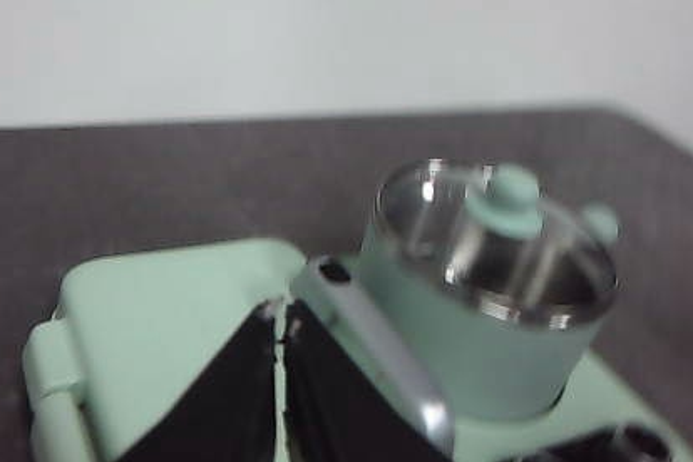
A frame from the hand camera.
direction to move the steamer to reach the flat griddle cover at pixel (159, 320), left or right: left
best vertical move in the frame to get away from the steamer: up
